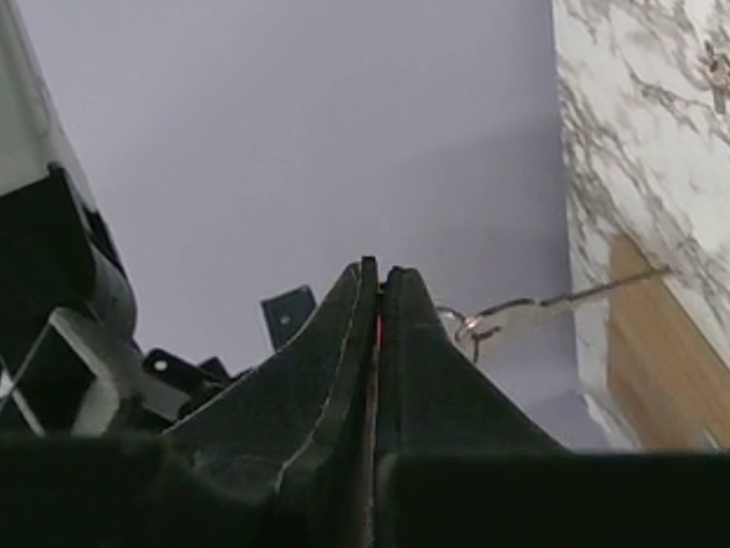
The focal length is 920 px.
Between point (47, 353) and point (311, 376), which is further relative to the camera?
point (47, 353)

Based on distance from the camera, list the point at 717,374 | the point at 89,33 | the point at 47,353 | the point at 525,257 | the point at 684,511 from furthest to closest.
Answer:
the point at 525,257, the point at 89,33, the point at 717,374, the point at 47,353, the point at 684,511

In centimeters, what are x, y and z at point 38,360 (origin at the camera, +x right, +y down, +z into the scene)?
(-10.9, 2.8, 31.6)

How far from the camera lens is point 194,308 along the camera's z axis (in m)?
0.966

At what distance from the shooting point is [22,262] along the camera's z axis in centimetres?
33.2

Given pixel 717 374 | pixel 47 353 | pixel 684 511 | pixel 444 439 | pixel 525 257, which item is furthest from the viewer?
pixel 525 257

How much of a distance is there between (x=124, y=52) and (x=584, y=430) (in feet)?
2.310

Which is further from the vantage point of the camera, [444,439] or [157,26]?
[157,26]

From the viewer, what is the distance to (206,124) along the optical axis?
0.858 meters

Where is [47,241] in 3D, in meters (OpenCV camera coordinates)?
(-0.116, -0.013, 0.344)

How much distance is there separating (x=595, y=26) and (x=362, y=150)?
0.270 metres

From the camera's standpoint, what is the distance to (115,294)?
360 mm

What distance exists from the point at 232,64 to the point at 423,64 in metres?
0.183

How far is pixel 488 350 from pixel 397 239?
218mm

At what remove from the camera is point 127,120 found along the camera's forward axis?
836mm

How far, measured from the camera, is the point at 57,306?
0.327 m

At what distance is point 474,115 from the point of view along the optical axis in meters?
0.917

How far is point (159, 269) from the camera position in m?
0.931

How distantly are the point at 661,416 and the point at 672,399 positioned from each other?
43 millimetres

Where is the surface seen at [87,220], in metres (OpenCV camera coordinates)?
(-0.105, -0.021, 0.355)

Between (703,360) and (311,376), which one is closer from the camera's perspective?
(311,376)

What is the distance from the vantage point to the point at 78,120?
82.8 centimetres

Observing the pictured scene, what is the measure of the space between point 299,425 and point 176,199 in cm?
82.9
